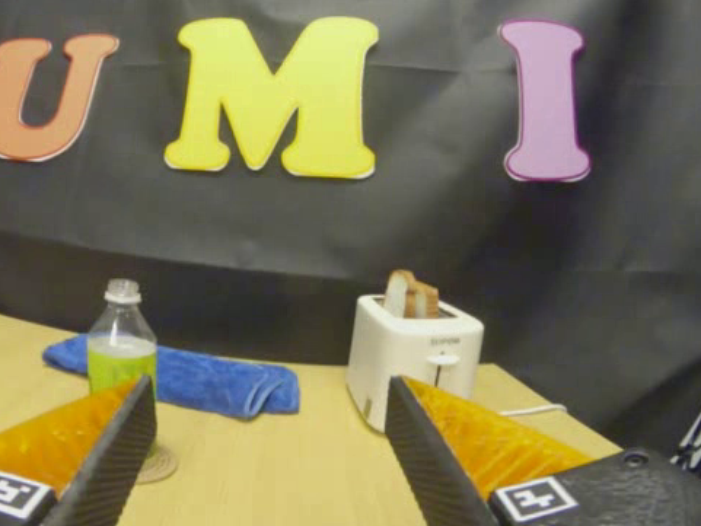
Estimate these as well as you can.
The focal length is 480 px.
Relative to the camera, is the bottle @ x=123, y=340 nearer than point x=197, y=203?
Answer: yes
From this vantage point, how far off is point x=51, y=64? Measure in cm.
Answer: I'd say 73.5 cm.
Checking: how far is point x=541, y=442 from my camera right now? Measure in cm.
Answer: The camera is 10.9 cm from point x=541, y=442.
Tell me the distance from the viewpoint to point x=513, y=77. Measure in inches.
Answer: Close to 26.9 in.
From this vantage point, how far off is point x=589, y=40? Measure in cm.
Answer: Approximately 65.5 cm.
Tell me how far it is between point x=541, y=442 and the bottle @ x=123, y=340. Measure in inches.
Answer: The distance is about 13.5 in.
